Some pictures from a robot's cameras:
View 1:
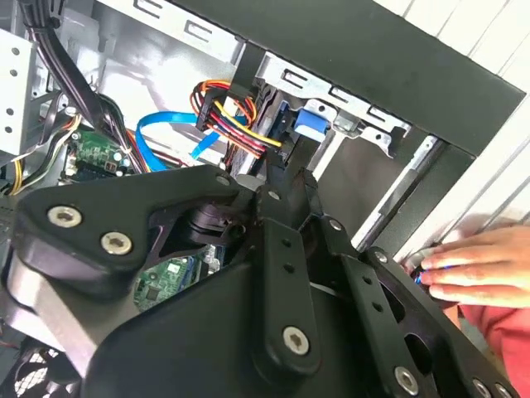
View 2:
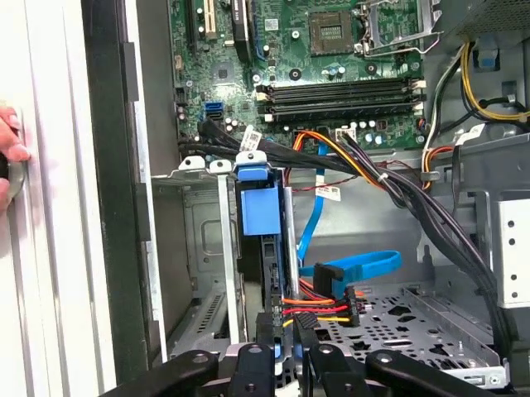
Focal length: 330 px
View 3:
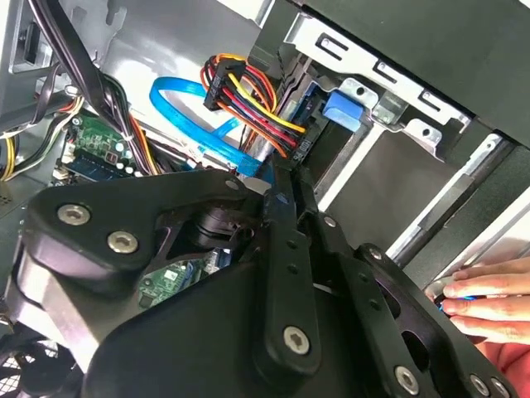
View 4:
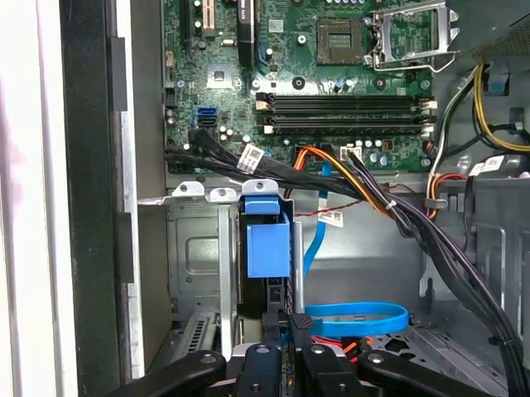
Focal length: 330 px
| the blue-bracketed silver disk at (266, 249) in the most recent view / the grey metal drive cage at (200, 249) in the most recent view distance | 16.7 centimeters |
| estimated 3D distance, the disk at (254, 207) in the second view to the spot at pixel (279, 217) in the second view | 1.6 centimeters |
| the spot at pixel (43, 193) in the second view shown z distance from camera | 35.4 centimeters |
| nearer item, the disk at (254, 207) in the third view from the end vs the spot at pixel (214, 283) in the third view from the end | The disk at (254, 207) in the third view from the end |
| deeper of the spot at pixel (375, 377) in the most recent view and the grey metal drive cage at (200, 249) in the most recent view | The grey metal drive cage at (200, 249) in the most recent view |
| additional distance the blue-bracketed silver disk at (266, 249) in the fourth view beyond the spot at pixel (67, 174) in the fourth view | 2.2 centimeters |
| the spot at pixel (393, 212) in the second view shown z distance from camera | 34.5 centimeters |
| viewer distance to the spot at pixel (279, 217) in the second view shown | 19.2 centimeters |
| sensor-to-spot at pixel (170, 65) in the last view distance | 28.9 centimeters |
